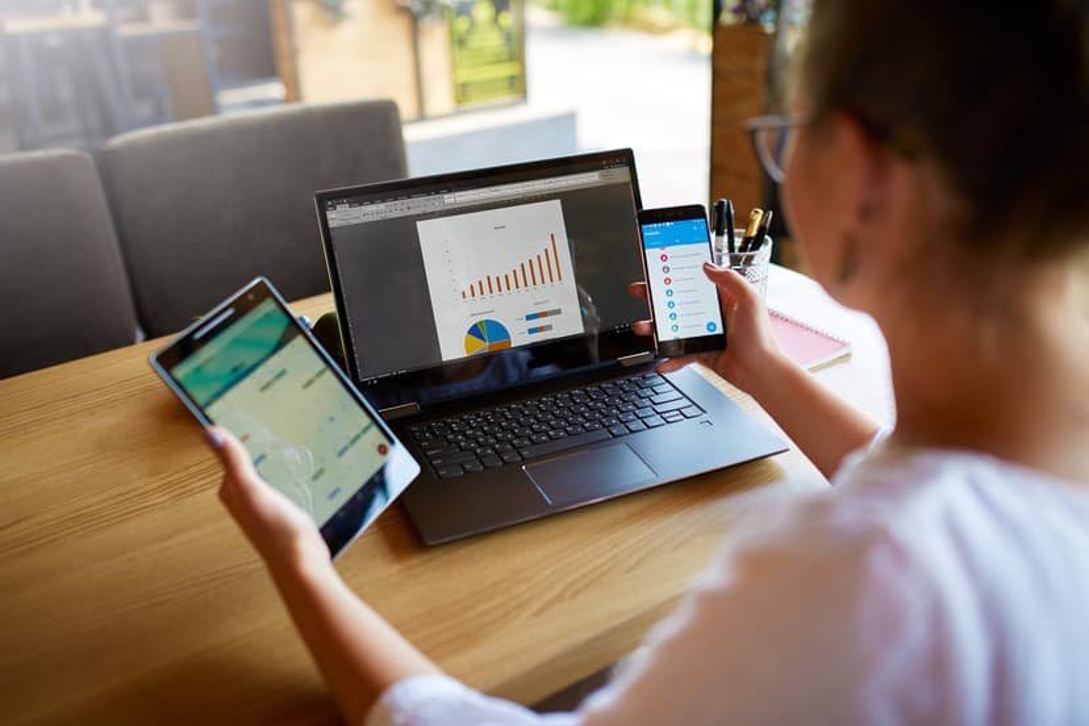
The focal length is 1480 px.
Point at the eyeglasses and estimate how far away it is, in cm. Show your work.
Position in the image: (774, 141)
Endpoints: (772, 179), (775, 116)
Apparent span = sqrt((775 - 772)^2 + (179 - 116)^2) = 63 px
Physical span: about 4.8 cm
Distance from the camera = focal length * physical span / apparent span = 1480 * 4.8 / 63 = 112.8 cm
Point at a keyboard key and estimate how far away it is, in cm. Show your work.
Position in the image: (563, 443)
Endpoints: (521, 454), (608, 433)
Apparent span = sqrt((608 - 521)^2 + (454 - 433)^2) = 89 px
Physical span: about 8.0 cm
Distance from the camera = focal length * physical span / apparent span = 1480 * 8.0 / 89 = 133.0 cm
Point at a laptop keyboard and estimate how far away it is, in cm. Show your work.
Position in the image: (551, 424)
Endpoints: (425, 450), (685, 397)
Apparent span = sqrt((685 - 425)^2 + (450 - 397)^2) = 265 px
Physical span: about 24.4 cm
Distance from the camera = focal length * physical span / apparent span = 1480 * 24.4 / 265 = 136.3 cm
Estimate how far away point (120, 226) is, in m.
1.825
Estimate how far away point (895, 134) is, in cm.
89.4
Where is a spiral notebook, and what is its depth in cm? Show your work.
Position in the image: (806, 342)
Endpoints: (772, 325), (845, 357)
Apparent span = sqrt((845 - 772)^2 + (357 - 325)^2) = 80 px
Physical span: about 8.2 cm
Distance from the camera = focal length * physical span / apparent span = 1480 * 8.2 / 80 = 151.7 cm
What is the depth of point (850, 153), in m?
0.921
